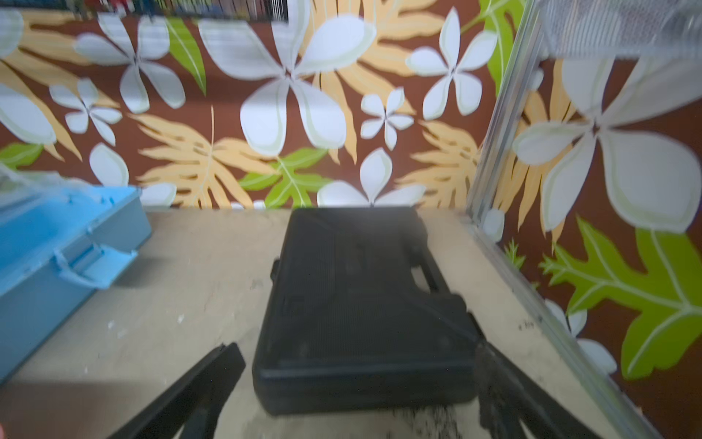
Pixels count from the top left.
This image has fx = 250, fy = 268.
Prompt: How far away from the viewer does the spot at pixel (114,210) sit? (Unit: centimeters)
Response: ~32 centimeters

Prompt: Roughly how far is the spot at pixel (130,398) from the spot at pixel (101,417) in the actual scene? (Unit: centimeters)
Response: ~2 centimeters

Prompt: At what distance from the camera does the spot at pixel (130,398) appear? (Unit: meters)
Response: ~0.21 meters

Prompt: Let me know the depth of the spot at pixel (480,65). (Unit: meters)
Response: ~0.41 meters

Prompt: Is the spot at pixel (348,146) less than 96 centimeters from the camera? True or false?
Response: True

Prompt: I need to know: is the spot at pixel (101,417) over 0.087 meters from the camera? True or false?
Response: True

